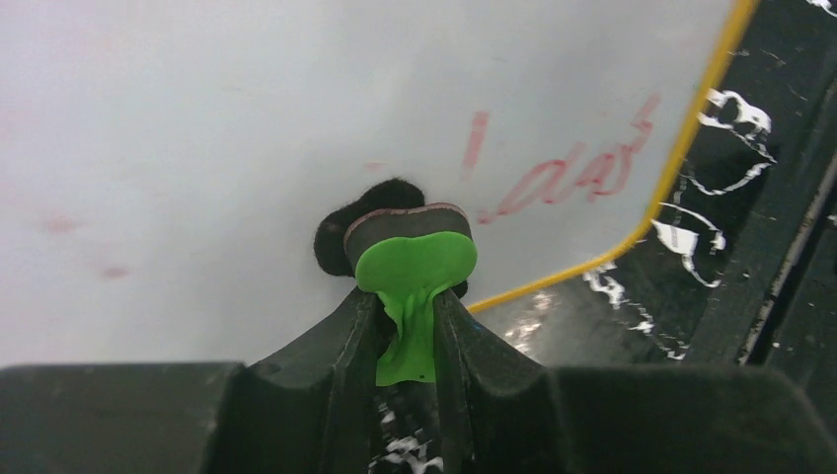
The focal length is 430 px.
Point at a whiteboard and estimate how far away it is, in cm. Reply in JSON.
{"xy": [207, 118], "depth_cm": 8.9}
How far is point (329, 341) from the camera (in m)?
0.09
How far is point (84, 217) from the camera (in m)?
0.09
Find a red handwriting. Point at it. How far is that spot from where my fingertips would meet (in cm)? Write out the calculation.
Where the fingertips would meet: at (403, 292), depth: about 14.9 cm
Red handwriting: at (481, 116), depth: about 10.8 cm
Ahead = object depth - fingertip depth = 10.8 - 14.9 = -4.1 cm
Right of the fingertips: about 2.0 cm
Down from the fingertips: about -4.9 cm
Straight-line distance = sqrt(ahead^2 + right^2 + down^2) = sqrt((-4.1)^2 + 2.0^2 + (-4.9)^2) = 6.7 cm
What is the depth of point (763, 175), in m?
0.21
